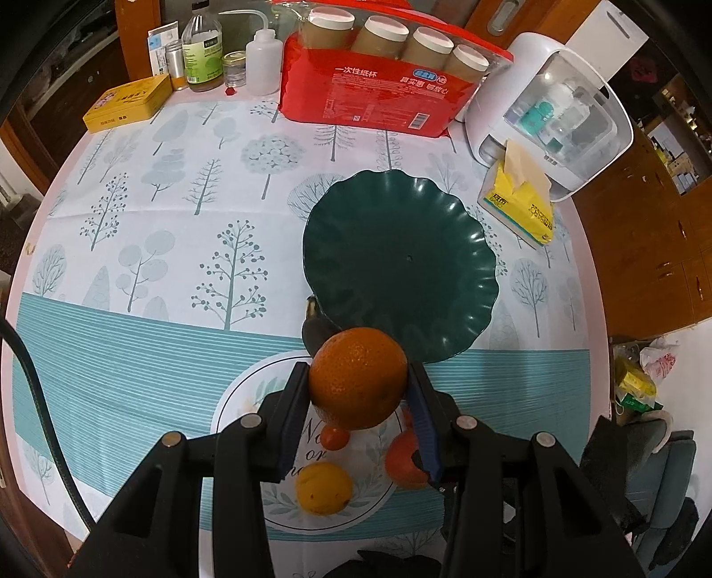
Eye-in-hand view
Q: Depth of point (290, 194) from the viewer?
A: About 0.315 meters from the camera.
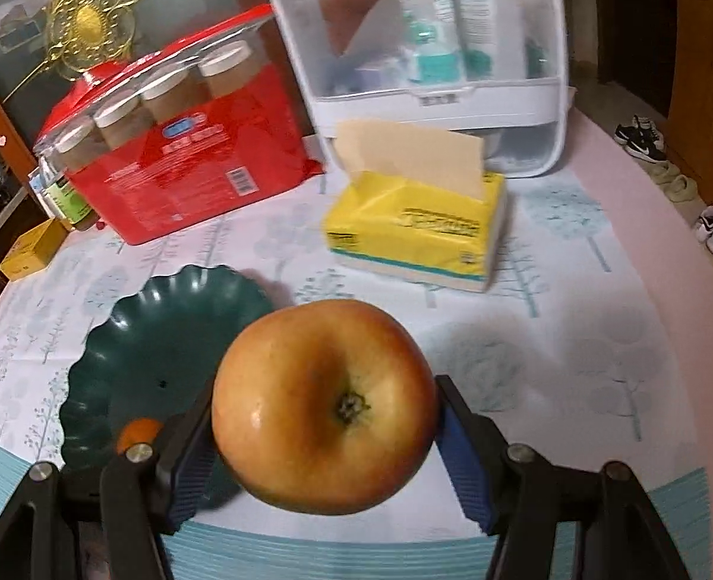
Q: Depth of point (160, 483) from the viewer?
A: About 0.064 meters from the camera.
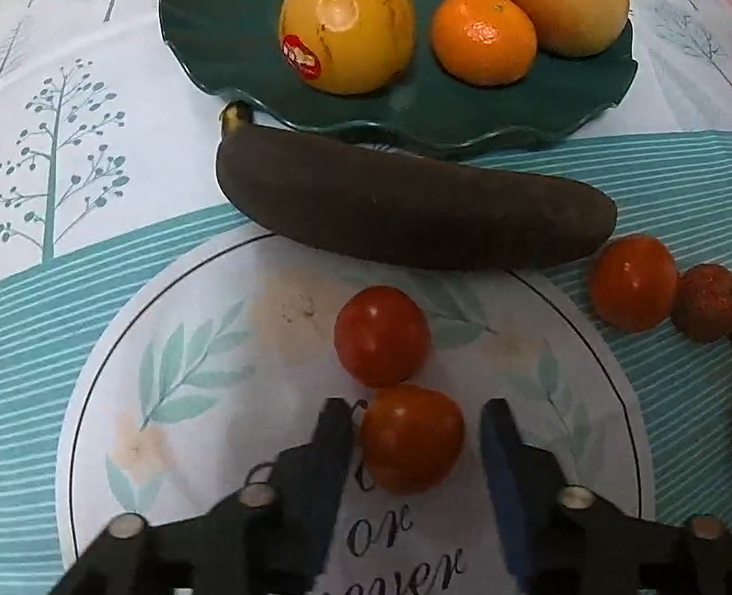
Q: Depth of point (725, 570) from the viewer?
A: About 0.045 meters from the camera.
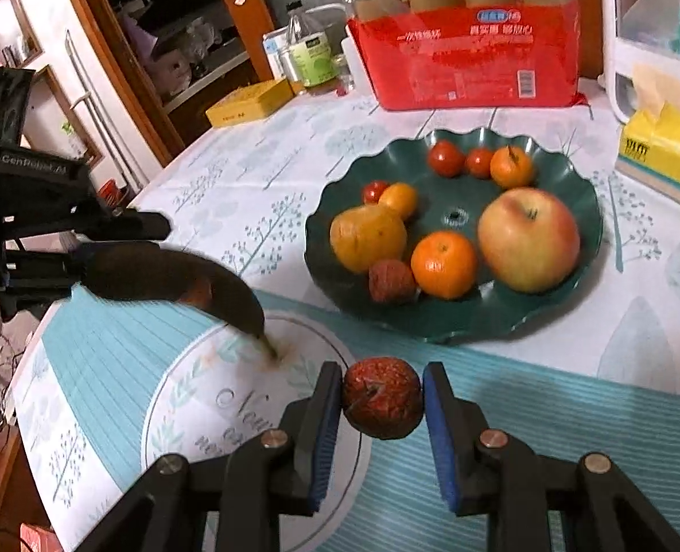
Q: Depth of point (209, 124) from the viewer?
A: About 1.459 meters from the camera.
